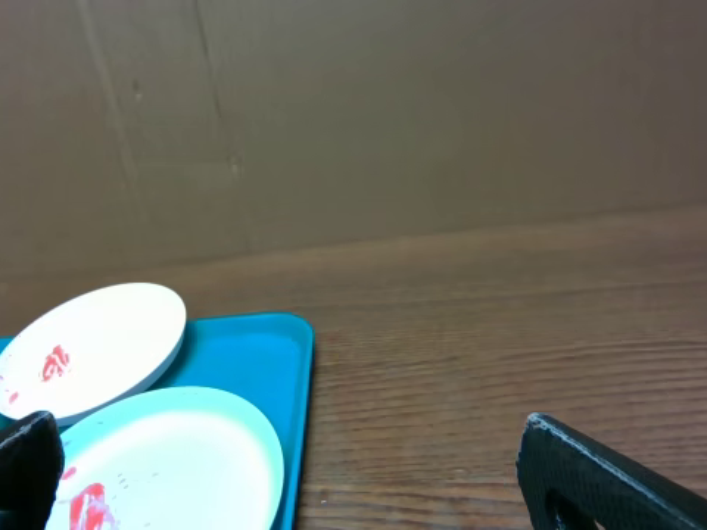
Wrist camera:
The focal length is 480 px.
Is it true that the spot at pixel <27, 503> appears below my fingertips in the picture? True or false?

true

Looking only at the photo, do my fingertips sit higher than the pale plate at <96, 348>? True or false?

false

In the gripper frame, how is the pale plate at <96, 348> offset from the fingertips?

19.5 centimeters to the left; 20.6 centimeters down; 32.8 centimeters forward

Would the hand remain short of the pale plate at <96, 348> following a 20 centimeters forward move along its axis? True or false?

true

